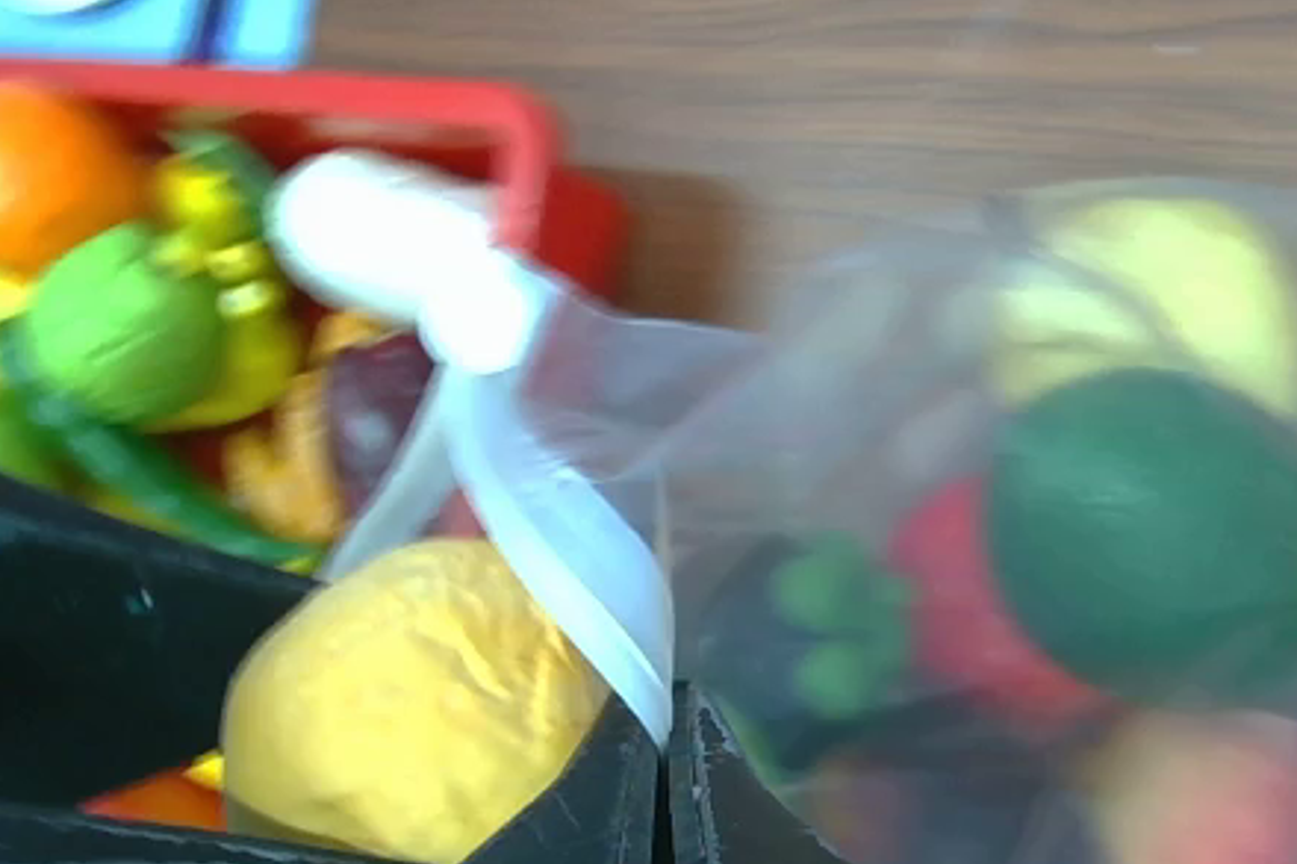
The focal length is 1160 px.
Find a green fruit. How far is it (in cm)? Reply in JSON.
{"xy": [125, 334], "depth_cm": 40.5}
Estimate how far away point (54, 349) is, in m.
0.41
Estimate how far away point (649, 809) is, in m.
0.10
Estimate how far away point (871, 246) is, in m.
0.37
